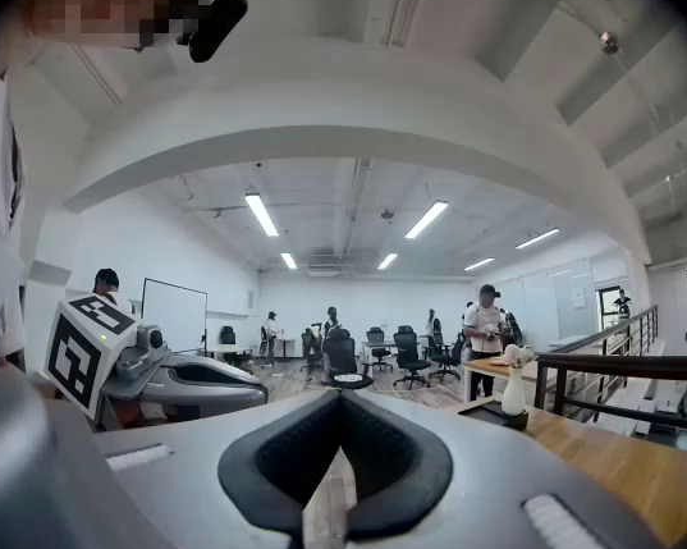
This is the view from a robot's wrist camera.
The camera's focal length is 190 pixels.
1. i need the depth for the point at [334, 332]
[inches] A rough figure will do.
about 114in
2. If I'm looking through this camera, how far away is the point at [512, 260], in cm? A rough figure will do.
about 487cm
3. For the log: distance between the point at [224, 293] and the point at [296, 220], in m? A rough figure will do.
about 2.45m
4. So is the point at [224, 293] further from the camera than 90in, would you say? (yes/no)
yes
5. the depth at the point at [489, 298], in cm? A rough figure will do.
about 203cm
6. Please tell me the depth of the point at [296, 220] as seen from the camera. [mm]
about 4107mm
